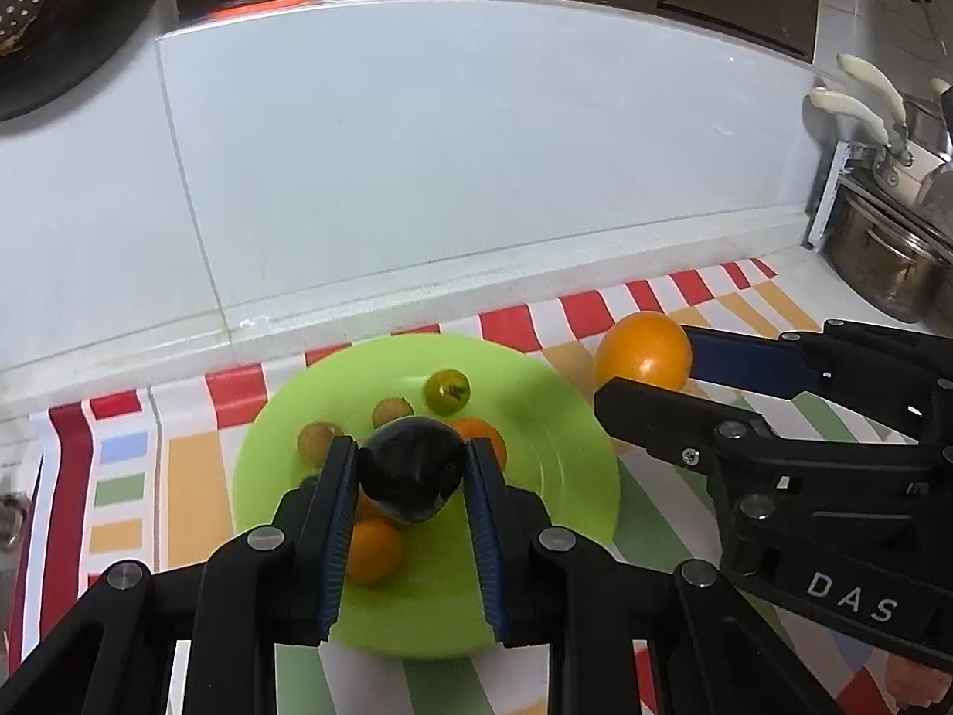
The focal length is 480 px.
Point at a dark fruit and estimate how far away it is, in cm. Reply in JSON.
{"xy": [413, 462], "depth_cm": 10.7}
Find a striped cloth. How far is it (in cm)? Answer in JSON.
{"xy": [134, 480], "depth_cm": 26.9}
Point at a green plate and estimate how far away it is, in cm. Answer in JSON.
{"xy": [426, 612], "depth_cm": 19.8}
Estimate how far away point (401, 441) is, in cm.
11.0
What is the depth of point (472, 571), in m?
0.220
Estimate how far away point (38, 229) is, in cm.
22.5
